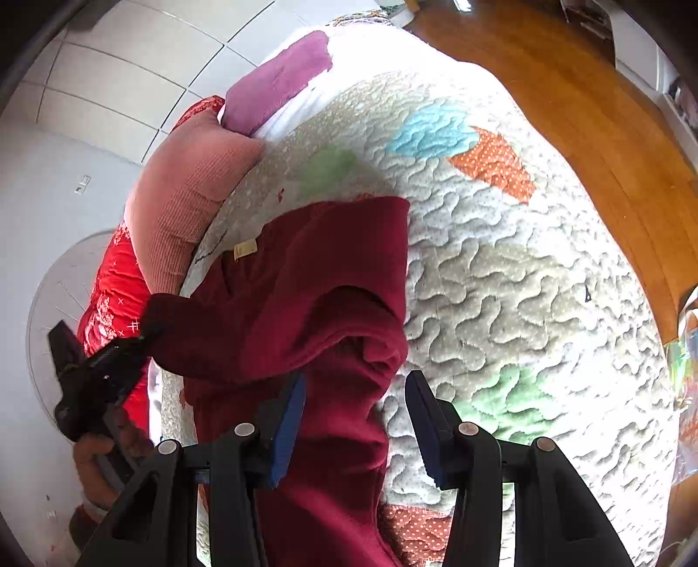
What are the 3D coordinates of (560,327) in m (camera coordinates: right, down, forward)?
(0.149, 0.017, 0.144)

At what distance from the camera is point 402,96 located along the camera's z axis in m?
0.28

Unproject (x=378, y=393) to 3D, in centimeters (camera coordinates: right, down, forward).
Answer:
(2.3, 6.4, 18.4)

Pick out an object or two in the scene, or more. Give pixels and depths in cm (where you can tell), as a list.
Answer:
- white quilted bedspread [524, 305]: 16.6 cm
- wooden floor [589, 109]
- maroon garment [314, 279]
- red patterned blanket [114, 305]: 57.8 cm
- purple cloth [279, 83]: 44.6 cm
- ribbed pink pillow [183, 205]: 44.5 cm

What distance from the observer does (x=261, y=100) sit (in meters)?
0.48

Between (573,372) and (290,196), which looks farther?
(290,196)

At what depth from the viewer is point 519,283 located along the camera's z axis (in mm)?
172

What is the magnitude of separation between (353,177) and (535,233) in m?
0.20

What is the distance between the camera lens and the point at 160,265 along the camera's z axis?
477 mm

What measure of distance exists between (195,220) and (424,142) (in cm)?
45.5

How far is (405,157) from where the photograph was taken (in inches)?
10.03

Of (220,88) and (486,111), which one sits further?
(220,88)

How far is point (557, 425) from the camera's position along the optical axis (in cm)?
12.6

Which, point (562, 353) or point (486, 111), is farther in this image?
point (486, 111)

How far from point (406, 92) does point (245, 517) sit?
42.0 centimetres

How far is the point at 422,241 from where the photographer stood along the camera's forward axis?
0.747 ft

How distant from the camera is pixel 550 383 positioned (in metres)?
0.14

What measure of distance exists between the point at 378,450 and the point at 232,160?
1.697 feet
